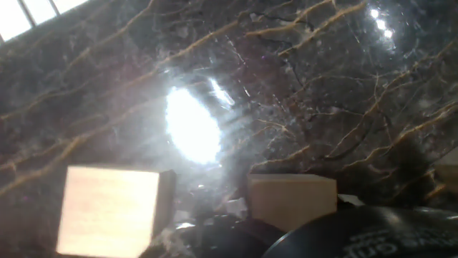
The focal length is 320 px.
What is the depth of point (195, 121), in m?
0.234
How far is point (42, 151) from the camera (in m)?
0.228
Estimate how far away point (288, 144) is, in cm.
23.5
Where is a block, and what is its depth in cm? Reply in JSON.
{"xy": [118, 200], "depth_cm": 18.0}
